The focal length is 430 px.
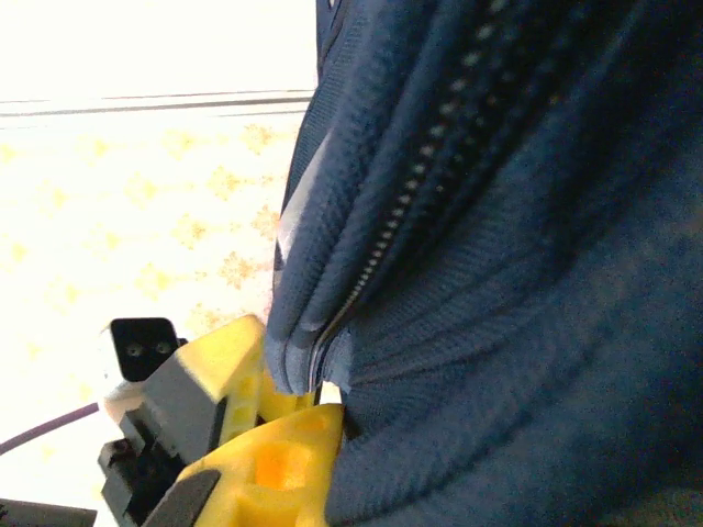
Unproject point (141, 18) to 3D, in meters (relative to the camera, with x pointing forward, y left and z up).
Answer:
(0.473, 0.239, 0.269)

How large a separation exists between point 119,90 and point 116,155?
0.095 meters

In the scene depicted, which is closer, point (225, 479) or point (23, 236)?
point (225, 479)

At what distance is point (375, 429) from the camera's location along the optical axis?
0.242 feet

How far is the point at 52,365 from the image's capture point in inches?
23.74

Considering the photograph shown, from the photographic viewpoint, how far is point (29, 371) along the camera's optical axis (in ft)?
1.954

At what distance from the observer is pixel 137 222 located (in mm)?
648

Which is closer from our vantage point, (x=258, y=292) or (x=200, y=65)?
(x=200, y=65)

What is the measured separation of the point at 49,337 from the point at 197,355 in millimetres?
558

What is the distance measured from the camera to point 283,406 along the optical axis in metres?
0.220

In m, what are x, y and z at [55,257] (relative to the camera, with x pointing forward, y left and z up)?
(0.616, 0.435, 0.004)

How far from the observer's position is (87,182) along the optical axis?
634 mm

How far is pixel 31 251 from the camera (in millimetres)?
609

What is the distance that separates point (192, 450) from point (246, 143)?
23.51 inches

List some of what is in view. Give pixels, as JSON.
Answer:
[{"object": "zipper", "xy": [406, 209]}]

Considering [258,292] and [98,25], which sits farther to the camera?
[258,292]

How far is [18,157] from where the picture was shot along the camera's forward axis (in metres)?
0.613

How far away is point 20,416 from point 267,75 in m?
0.597
